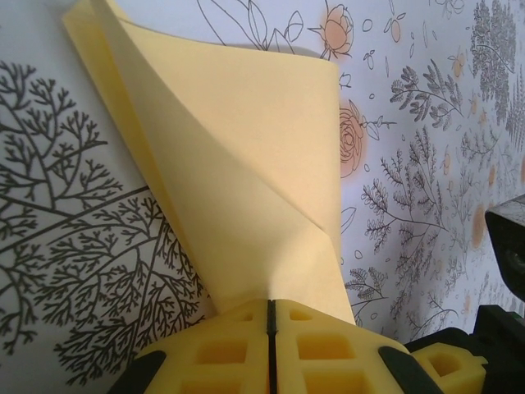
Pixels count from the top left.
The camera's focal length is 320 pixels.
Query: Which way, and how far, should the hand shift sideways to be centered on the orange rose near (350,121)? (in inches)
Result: right by 1.2in
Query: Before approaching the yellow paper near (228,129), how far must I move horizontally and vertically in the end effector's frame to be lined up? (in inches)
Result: left by 0.4in and up by 2.0in
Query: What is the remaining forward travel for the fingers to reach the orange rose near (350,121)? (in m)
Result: 0.055m
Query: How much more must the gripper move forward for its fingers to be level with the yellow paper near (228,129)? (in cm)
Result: 1.2cm
